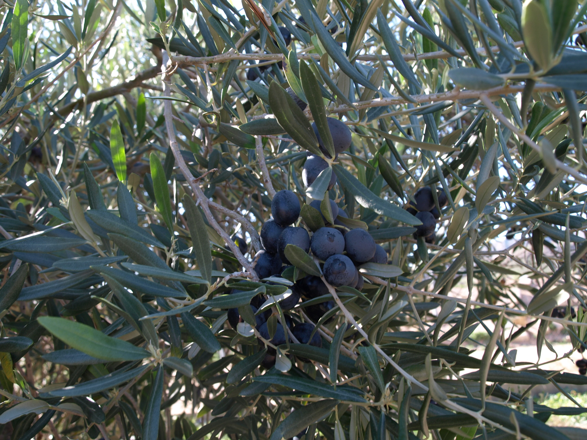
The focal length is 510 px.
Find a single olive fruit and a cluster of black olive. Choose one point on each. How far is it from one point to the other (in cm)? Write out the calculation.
Single olive fruit: at (336, 135), depth ~ 29.2 cm
Cluster of black olive: at (426, 212), depth ~ 40.4 cm
Difference in the image plane ~ 9.1 cm
Depth difference = 40.4 - 29.2 = 11.2 cm
Distance = sqrt(difference in the image plane**2 + depth difference**2) = sqrt(9.1**2 + 11.2**2) = 14.4 cm
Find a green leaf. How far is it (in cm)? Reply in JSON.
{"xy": [314, 387], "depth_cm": 27.1}
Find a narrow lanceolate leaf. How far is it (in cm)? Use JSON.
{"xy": [92, 339], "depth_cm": 22.6}
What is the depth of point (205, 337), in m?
0.267
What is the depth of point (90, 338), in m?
0.226
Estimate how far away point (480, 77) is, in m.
0.208
